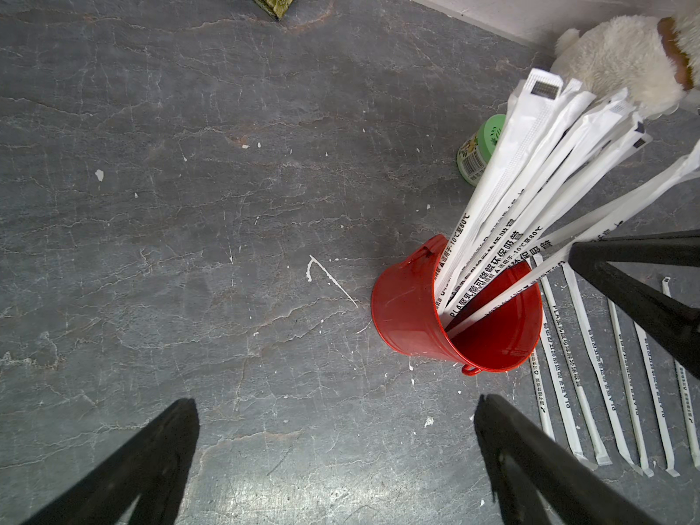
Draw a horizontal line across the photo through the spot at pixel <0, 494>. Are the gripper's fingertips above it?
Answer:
yes
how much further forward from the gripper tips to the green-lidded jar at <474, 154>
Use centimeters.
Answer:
approx. 29.3 cm
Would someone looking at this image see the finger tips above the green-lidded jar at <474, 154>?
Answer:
no
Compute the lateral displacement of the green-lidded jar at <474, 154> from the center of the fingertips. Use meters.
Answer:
right: 0.160 m
